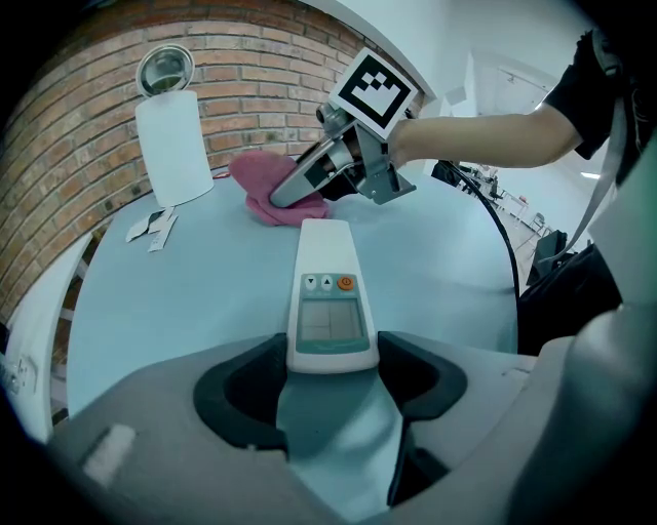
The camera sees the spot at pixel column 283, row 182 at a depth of 0.156 m.
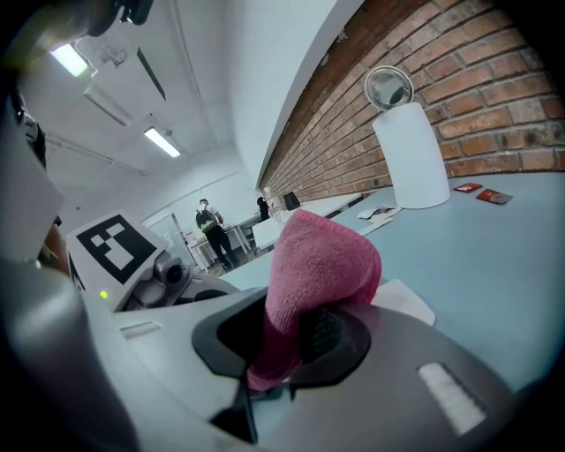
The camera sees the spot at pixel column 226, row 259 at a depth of 2.708 m.
